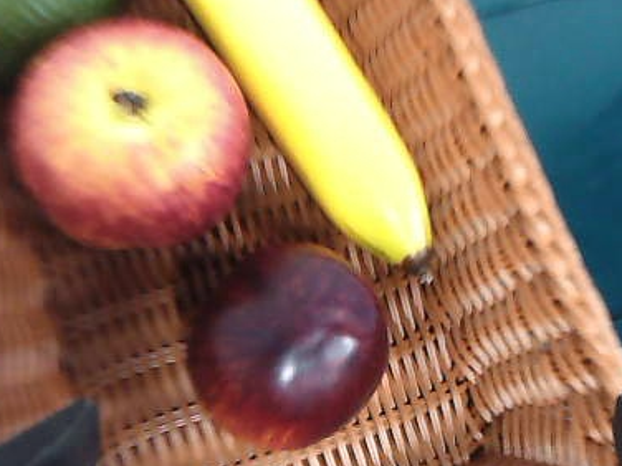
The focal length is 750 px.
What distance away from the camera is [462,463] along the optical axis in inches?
10.39

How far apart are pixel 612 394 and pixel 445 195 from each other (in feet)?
0.283

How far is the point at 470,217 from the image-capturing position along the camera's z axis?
255mm

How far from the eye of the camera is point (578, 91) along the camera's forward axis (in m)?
0.322

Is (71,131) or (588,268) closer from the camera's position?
(71,131)

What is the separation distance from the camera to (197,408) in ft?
0.847

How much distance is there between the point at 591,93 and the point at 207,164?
7.39 inches

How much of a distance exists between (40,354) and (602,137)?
0.777 ft

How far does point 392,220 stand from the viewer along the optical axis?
0.806 feet

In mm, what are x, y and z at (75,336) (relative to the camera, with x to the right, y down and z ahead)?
(-79, 35, 259)

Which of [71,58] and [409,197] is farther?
[409,197]

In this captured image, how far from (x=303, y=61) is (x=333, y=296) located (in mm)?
85

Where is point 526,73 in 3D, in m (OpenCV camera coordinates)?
(0.094, -0.069, 0.321)

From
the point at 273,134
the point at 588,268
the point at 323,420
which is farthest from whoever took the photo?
the point at 588,268

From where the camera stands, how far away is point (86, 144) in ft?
0.694

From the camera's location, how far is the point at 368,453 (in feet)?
0.860

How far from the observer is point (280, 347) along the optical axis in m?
0.207

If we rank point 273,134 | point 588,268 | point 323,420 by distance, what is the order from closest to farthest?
1. point 323,420
2. point 273,134
3. point 588,268

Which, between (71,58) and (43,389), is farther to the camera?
(43,389)

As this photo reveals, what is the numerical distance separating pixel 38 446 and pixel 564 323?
0.172 m

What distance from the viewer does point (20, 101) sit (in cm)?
22.1

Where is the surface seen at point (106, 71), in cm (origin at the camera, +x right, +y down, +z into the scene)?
(-5.7, -4.6, 21.7)

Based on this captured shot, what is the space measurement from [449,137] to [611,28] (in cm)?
13.0
